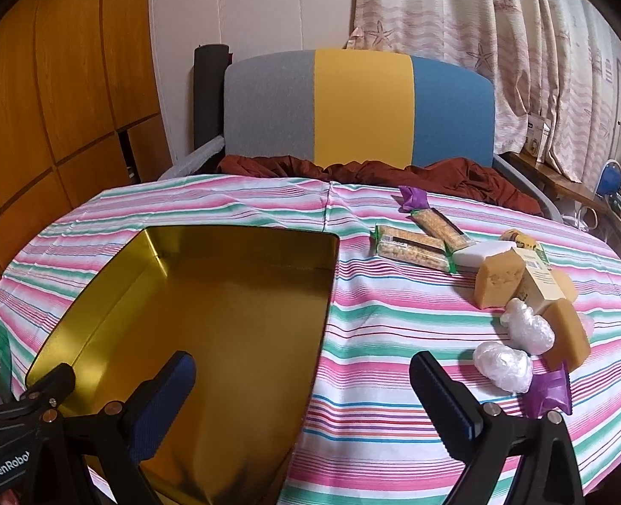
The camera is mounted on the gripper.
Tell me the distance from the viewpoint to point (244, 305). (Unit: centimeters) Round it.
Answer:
27 centimeters
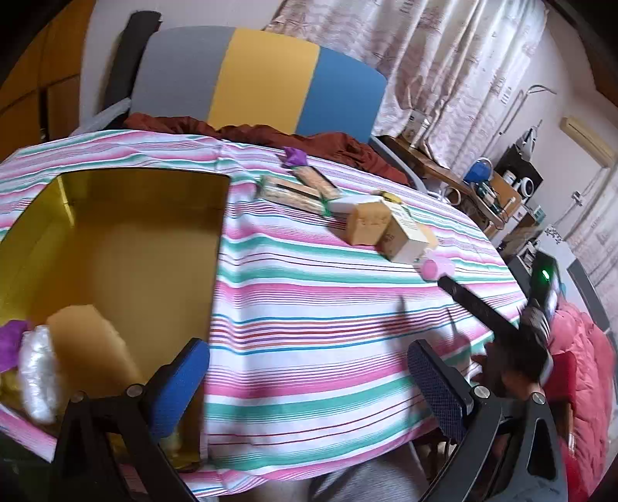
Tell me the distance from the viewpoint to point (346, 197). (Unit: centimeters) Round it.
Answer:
39 centimeters
